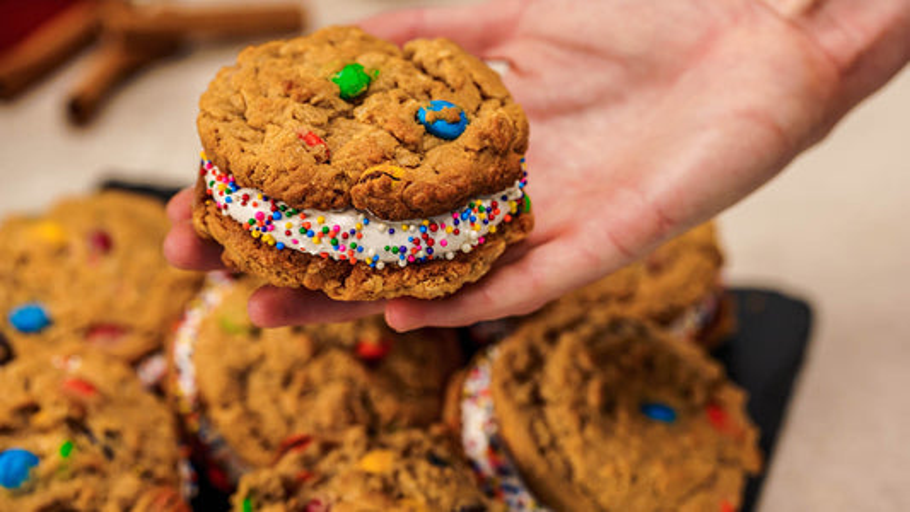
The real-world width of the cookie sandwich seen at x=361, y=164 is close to 3.2 in.
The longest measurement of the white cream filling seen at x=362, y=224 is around 3.0 in.
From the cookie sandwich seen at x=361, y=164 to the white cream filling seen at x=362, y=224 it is 0.6 in.
